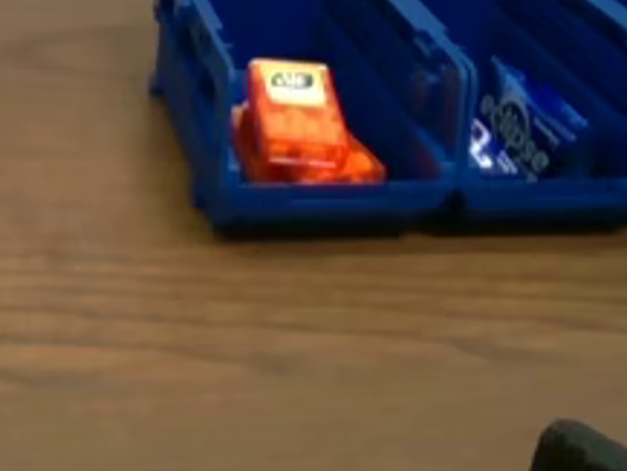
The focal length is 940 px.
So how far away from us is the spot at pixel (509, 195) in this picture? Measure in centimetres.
42.4

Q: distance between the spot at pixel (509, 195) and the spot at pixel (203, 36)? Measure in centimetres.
14.3

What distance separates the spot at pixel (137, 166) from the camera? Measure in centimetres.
44.0

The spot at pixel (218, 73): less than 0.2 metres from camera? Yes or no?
no

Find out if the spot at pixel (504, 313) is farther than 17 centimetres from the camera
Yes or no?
yes

